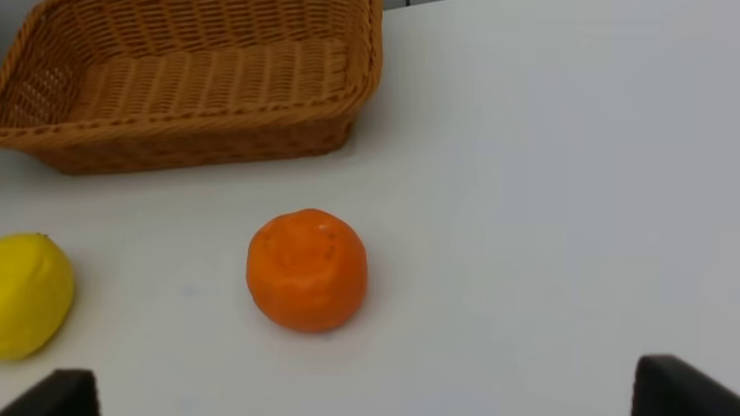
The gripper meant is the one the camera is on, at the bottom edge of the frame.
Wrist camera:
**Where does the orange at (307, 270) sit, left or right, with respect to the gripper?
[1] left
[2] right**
1

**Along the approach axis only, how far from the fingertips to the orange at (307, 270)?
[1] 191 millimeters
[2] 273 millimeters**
2

